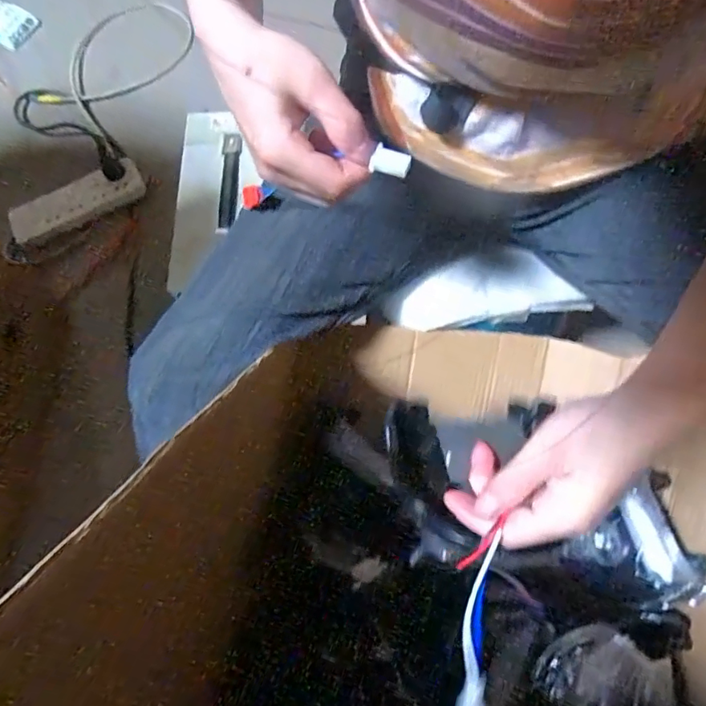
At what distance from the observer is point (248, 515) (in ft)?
1.550

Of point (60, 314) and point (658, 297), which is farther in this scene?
point (60, 314)

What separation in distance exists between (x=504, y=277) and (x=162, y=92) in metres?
0.792

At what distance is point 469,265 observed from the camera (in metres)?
0.538

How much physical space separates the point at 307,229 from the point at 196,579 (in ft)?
1.031

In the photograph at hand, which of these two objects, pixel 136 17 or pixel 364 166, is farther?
pixel 136 17

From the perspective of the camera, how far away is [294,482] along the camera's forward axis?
494mm

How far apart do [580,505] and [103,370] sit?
815mm

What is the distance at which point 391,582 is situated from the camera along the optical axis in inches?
19.19

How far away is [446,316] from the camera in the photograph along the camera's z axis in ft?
1.737

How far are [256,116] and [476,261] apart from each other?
1.109 feet

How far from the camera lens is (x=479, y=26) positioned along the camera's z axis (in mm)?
270

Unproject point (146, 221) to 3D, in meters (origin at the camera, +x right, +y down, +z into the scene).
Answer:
(-0.364, -0.235, 0.908)

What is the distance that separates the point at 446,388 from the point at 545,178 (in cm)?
24.3

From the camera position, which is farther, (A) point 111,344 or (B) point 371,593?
(A) point 111,344

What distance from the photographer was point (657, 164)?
41.1 cm

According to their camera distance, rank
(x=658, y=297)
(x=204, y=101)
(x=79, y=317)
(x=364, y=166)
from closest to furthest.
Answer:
(x=364, y=166) < (x=658, y=297) < (x=79, y=317) < (x=204, y=101)

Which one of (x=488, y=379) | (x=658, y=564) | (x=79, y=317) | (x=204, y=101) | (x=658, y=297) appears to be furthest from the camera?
(x=204, y=101)

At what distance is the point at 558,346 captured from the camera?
0.545 m

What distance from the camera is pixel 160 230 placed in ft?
3.033

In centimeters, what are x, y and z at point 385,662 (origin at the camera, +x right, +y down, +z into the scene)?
(3.0, 28.0, 46.6)

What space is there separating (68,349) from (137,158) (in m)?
0.359

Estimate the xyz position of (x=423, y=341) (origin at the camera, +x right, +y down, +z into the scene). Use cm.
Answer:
(7.5, -1.3, 53.7)
